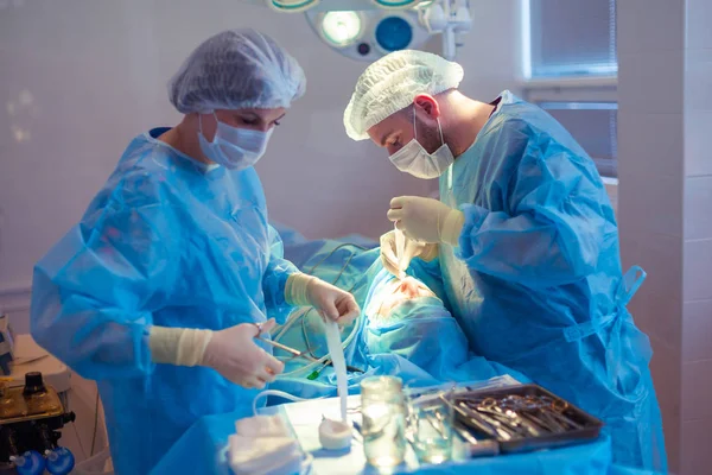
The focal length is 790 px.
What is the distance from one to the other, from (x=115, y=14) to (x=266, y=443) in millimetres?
2208

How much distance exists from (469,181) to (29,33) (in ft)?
6.03

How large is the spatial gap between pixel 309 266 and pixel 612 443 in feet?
4.09

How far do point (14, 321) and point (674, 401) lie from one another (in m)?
2.48

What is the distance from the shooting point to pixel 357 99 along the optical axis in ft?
7.59

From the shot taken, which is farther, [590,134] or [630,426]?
[590,134]

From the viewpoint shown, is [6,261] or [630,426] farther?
[6,261]

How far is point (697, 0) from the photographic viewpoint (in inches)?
95.7

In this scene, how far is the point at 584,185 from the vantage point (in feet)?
6.47

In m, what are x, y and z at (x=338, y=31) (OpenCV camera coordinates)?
(-0.06, -0.71, 2.73)

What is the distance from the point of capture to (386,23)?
2773mm

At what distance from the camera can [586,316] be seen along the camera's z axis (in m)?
2.01

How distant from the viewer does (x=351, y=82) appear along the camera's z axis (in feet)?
11.4

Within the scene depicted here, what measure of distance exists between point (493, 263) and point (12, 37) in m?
2.10

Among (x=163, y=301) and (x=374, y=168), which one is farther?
(x=374, y=168)

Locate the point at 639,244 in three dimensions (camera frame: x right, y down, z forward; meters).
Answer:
(0.99, 0.02, 2.75)

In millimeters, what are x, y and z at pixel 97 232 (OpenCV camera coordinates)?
(-515, -11, 1570)

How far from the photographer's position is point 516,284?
203 cm

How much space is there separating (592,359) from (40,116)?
2222 mm

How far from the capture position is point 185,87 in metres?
1.72

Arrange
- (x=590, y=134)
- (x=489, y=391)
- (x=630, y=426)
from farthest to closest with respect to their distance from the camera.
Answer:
(x=590, y=134), (x=630, y=426), (x=489, y=391)

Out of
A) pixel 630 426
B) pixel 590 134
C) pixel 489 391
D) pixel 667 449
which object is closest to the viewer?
pixel 489 391

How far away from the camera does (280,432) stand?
147 centimetres
